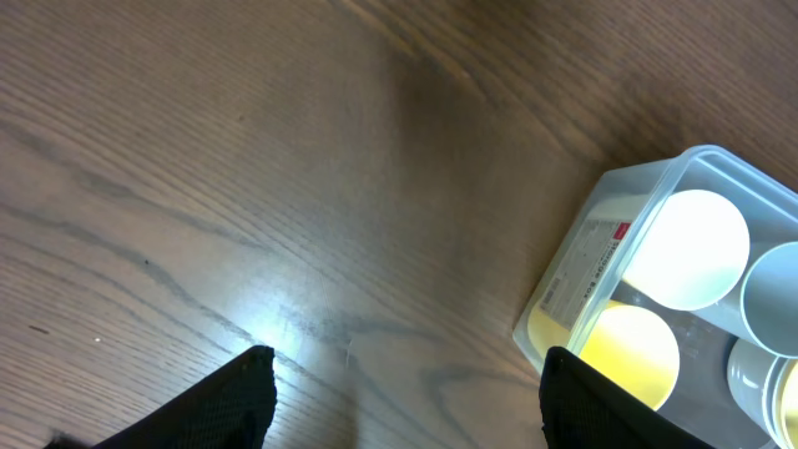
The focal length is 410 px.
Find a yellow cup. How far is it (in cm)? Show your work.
Position in the image: (630, 351)
Opposite edges: (597, 321), (676, 377)
Apparent size = sqrt((676 - 597)^2 + (377 - 321)^2) = 97 px
Physical size: about 6.3 cm
Distance from the camera = focal length * physical size / apparent size = 410 * 6.3 / 97 = 26.6 cm
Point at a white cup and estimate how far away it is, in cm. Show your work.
Position in the image: (686, 268)
Opposite edges: (664, 306), (725, 198)
Apparent size = sqrt((725 - 664)^2 + (306 - 198)^2) = 124 px
Physical size: about 7.5 cm
Distance from the camera = focal length * physical size / apparent size = 410 * 7.5 / 124 = 24.8 cm
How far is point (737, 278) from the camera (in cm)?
25.0
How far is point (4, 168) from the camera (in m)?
0.28
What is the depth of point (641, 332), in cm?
25.1
